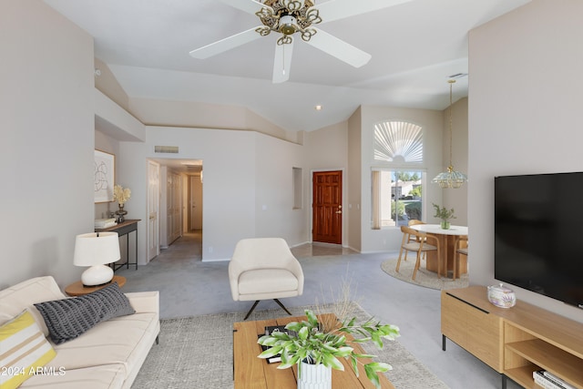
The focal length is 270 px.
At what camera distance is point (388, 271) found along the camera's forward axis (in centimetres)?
469

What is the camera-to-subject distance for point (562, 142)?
203 cm

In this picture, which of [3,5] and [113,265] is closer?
[3,5]

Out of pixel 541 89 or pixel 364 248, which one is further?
pixel 364 248

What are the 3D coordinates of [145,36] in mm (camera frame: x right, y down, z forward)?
(-1740, -1875, 3205)

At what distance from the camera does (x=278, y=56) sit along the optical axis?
7.57 feet

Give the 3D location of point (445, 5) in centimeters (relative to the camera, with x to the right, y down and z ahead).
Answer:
(145, -177, 253)

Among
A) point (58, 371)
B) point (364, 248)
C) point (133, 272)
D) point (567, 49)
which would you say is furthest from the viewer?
point (364, 248)

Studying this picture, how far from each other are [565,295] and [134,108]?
637cm

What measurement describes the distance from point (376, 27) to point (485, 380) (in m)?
3.37

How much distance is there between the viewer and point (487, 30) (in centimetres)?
263

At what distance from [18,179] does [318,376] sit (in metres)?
2.71

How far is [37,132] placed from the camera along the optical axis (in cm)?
239

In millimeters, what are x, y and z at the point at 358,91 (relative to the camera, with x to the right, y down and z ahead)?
(1322, -2032, 5316)

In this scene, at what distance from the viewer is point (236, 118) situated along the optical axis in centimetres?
561

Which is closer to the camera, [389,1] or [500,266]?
[389,1]

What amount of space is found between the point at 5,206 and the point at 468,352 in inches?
151

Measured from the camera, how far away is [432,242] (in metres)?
4.79

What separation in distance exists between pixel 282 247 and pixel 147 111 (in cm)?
402

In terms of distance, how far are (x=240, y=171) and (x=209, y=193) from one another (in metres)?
0.74

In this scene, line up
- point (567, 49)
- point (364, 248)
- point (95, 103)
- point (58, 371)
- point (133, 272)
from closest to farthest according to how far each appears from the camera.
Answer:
point (58, 371) → point (567, 49) → point (95, 103) → point (133, 272) → point (364, 248)

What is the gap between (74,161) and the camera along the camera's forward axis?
292 centimetres

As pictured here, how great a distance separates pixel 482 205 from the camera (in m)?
2.70
